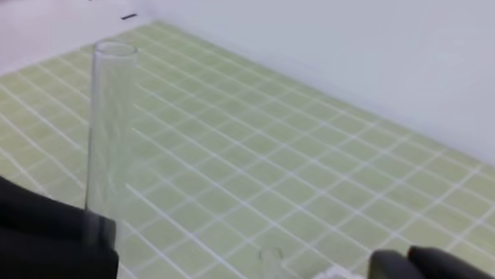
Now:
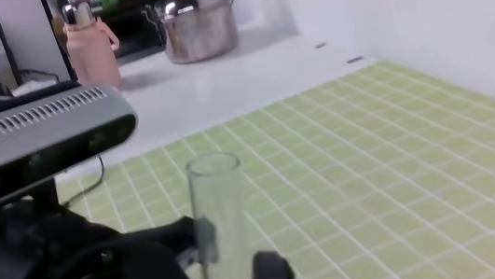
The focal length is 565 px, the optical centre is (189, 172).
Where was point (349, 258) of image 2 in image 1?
[147, 223]
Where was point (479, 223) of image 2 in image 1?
[258, 181]
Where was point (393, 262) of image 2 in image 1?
[189, 223]
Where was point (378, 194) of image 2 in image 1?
[167, 156]
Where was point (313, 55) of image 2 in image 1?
[86, 8]
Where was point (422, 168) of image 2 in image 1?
[204, 129]
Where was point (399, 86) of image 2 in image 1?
[175, 47]
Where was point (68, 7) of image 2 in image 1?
out of view
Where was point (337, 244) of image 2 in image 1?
[134, 209]
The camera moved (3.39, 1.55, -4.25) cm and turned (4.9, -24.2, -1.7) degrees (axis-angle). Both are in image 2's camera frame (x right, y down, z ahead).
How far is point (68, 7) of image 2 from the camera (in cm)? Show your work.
Match in image 1: out of view, so can't triangulate
Estimated depth ~ 133.2 cm
